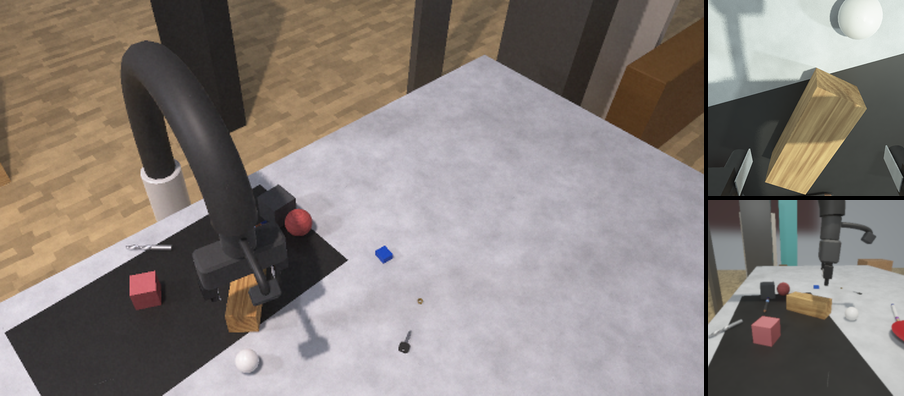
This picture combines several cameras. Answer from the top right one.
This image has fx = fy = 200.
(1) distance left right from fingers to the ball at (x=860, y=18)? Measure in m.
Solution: Probably 0.036 m to the right.
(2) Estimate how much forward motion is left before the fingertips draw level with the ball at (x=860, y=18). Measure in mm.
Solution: 64 mm forward.
